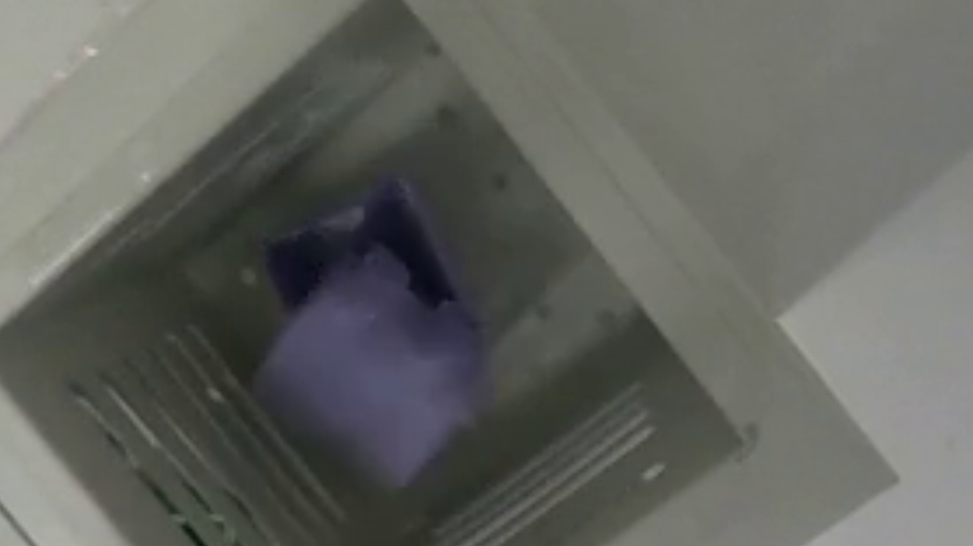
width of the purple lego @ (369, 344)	4.5 centimetres
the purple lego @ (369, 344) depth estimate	26.9 centimetres
